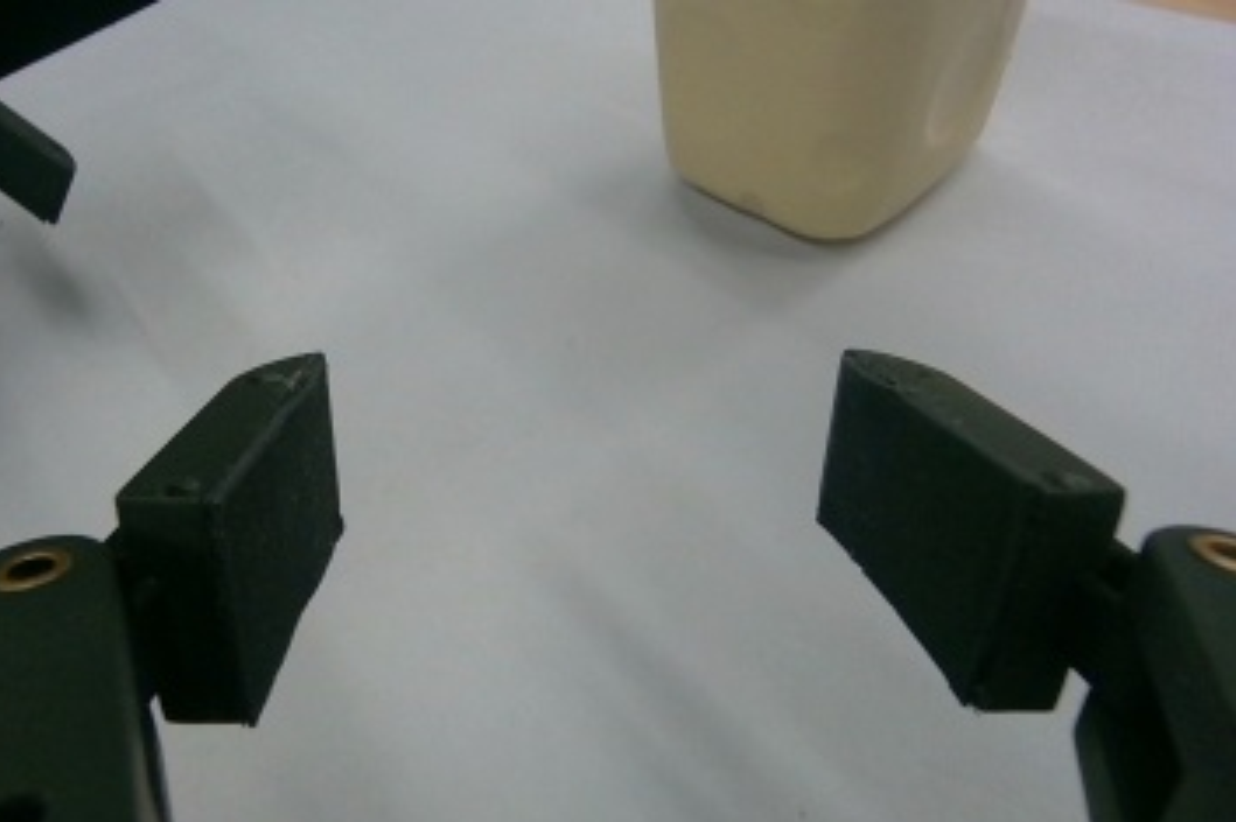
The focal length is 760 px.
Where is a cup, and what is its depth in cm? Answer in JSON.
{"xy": [835, 106], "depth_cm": 19.3}
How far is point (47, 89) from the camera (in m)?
0.409
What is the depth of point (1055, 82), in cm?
26.6
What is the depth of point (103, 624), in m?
0.061
